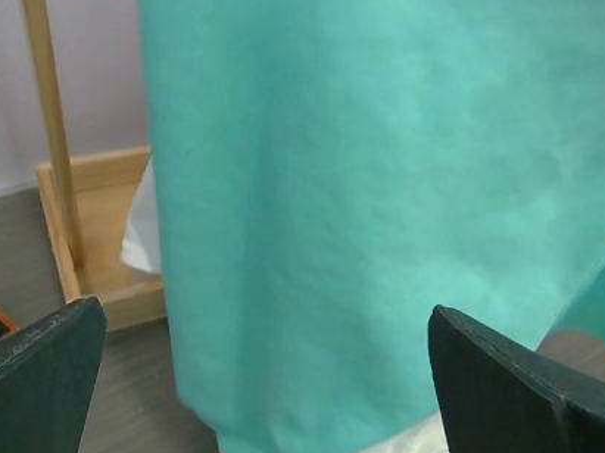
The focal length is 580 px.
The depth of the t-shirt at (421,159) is 28 centimetres.
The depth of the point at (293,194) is 30 centimetres.
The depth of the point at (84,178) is 74 centimetres.
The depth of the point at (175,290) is 35 centimetres.
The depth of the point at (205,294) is 35 centimetres.
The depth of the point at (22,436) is 10 centimetres.
